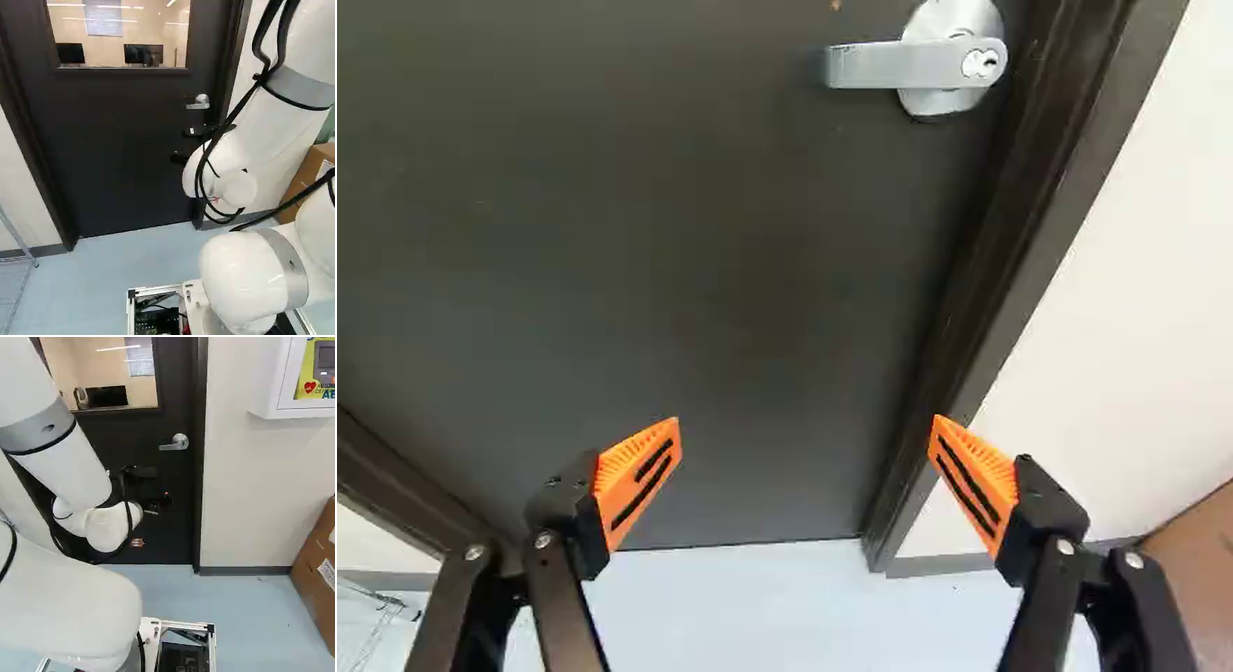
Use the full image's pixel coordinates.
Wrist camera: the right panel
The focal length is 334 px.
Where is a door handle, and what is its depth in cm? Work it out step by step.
Location: (876, 63)
Edges: (825, 59), (1007, 59)
Size in pixels = 1007 - 825 = 182 px
Real size: about 12.5 cm
Depth = focal length * real size / size in pixels = 334 * 12.5 / 182 = 22.9 cm
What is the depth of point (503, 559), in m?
0.10
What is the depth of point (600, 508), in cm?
11.9
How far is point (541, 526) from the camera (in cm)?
10.4
